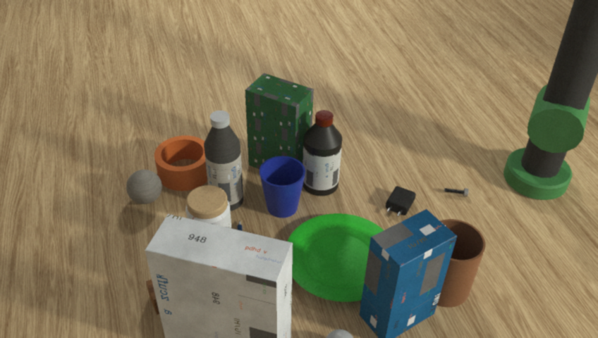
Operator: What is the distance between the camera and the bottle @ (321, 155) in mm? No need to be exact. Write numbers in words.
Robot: one thousand seven millimetres
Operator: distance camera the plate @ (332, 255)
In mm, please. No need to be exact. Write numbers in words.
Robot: nine hundred sixty-four millimetres
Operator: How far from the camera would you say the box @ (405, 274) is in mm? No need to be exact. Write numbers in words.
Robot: seven hundred fifty-three millimetres
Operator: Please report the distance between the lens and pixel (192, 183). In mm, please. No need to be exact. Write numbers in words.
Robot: one thousand sixty-eight millimetres
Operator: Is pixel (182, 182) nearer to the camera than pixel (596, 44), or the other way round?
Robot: pixel (596, 44)
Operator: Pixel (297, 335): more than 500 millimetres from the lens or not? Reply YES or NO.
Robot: YES
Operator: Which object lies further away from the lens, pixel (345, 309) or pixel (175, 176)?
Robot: pixel (175, 176)
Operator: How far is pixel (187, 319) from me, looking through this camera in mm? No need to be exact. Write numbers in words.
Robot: seven hundred seventy-one millimetres
